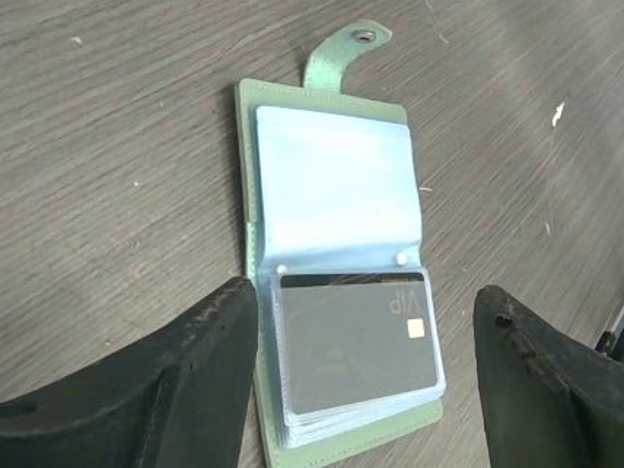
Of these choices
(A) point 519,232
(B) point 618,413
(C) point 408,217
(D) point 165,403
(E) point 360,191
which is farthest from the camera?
(A) point 519,232

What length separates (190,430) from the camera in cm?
9.6

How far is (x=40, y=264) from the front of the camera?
20.7 centimetres

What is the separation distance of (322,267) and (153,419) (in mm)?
189

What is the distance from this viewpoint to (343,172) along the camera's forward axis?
27.7 centimetres

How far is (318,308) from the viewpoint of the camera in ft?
0.848

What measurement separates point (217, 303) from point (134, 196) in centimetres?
11.5

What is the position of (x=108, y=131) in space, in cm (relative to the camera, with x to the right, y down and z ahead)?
(-7.0, -3.6, 22.6)

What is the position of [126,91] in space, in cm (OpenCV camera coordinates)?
(-6.6, -5.1, 23.2)

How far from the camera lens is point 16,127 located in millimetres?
207

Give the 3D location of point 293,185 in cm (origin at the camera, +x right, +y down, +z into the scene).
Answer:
(-0.7, -2.0, 25.9)

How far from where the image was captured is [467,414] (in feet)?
1.083

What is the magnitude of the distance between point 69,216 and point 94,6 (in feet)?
0.248

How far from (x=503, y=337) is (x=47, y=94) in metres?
0.173

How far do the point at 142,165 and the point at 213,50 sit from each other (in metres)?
0.059

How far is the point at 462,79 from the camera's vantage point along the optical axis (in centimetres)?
36.6

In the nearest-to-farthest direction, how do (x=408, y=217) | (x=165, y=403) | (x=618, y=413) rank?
1. (x=618, y=413)
2. (x=165, y=403)
3. (x=408, y=217)

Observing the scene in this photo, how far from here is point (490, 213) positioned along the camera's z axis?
366mm

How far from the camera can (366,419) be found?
0.881ft

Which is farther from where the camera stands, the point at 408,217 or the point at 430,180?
the point at 430,180

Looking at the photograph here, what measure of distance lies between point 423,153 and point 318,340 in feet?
0.423

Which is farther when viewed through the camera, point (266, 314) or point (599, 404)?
point (266, 314)

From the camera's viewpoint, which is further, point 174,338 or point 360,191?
point 360,191
